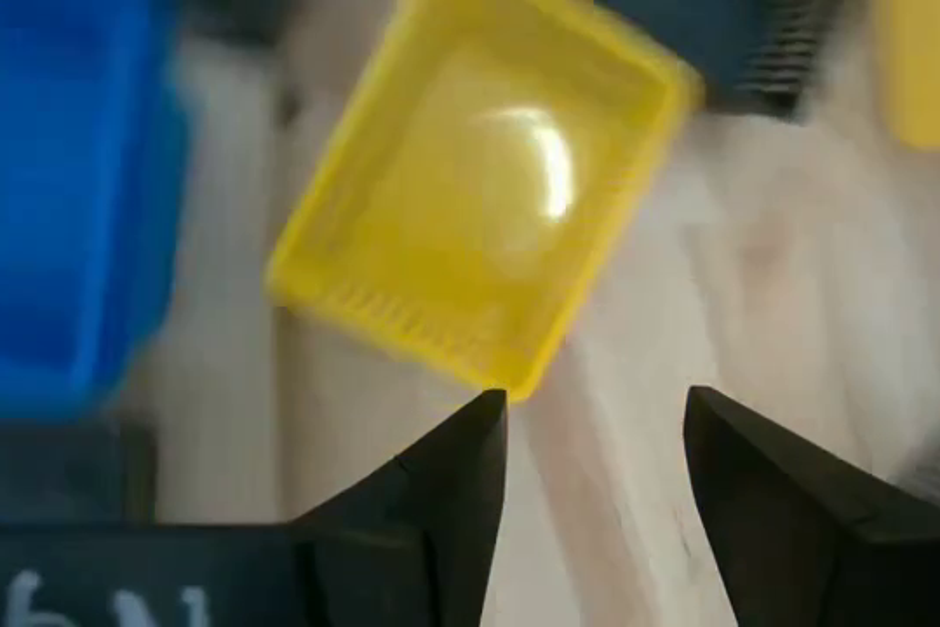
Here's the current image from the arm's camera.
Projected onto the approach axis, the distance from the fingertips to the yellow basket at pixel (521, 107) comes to 20 centimetres.
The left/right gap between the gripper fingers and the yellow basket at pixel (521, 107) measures 2 centimetres to the left.
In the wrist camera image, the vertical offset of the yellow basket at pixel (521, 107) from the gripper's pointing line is 5 centimetres up.
